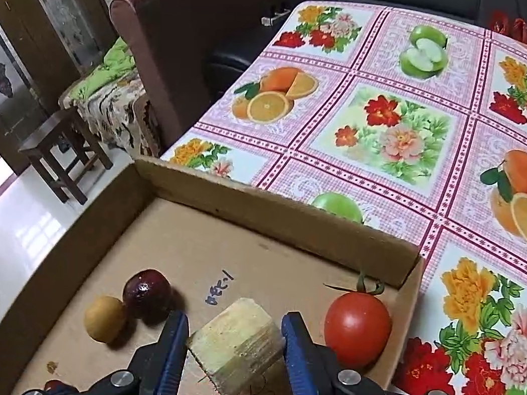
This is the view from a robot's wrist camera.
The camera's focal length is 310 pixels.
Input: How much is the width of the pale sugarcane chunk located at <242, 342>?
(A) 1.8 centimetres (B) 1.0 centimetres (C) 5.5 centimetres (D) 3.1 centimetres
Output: (D)
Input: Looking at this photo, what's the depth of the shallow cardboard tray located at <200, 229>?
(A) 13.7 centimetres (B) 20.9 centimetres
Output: (B)
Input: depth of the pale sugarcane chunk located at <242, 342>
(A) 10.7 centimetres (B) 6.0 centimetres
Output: (A)
